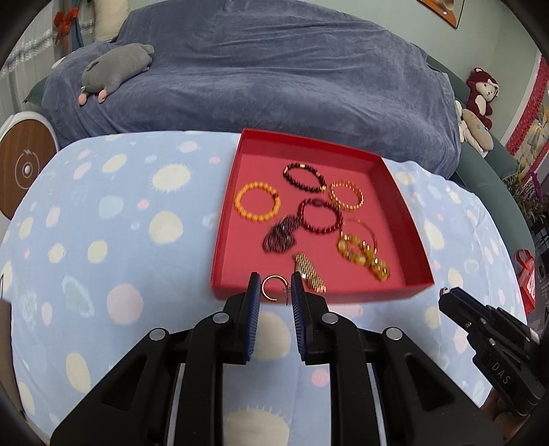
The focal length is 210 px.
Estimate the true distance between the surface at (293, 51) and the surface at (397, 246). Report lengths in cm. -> 106.9
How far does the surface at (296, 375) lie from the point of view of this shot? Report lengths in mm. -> 161
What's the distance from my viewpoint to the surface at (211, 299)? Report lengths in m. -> 0.195
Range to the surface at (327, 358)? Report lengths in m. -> 0.063
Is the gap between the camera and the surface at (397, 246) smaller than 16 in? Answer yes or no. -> yes
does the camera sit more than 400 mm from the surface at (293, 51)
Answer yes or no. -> yes
